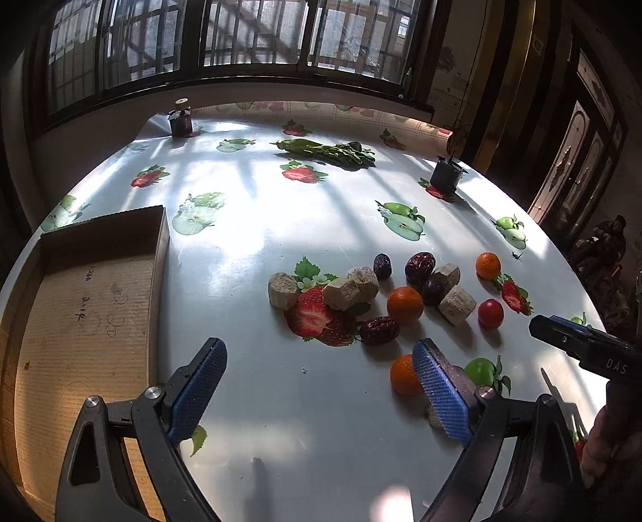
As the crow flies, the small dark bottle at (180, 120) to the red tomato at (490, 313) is 69.6 centimetres.
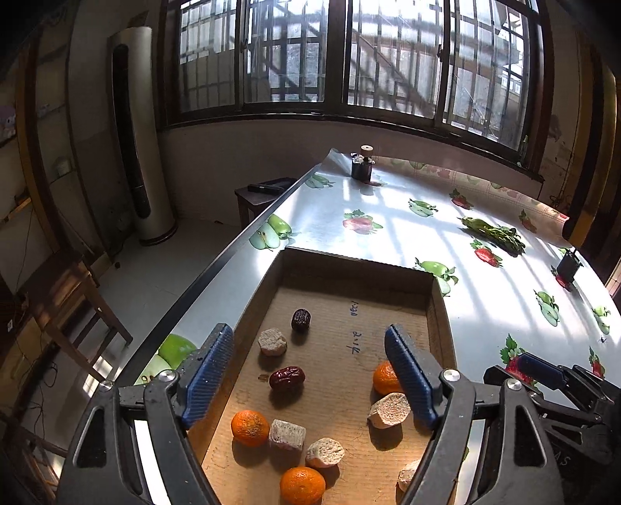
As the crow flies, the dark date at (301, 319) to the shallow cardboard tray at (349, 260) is 9.8 centimetres.
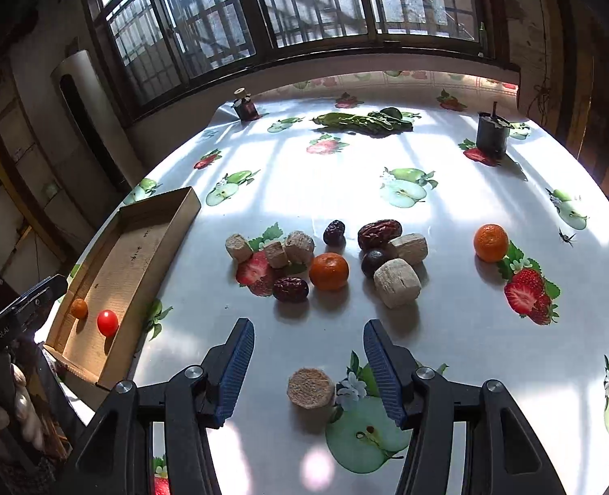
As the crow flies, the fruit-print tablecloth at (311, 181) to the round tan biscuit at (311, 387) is 26.1 centimetres.
